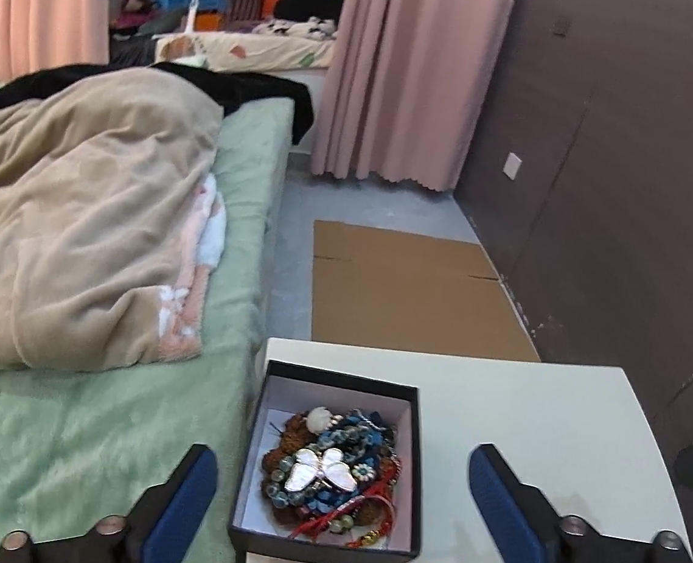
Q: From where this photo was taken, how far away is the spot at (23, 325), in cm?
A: 21.1 centimeters or so.
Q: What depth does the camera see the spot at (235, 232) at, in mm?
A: I'd estimate 476 millimeters.
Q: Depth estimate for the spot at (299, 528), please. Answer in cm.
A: Close to 17.8 centimeters.
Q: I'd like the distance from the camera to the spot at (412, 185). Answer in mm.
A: Depth: 1829 millimeters.
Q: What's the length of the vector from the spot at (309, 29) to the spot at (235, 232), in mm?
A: Estimated: 1341 millimeters.
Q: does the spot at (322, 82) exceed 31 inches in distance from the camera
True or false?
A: True.
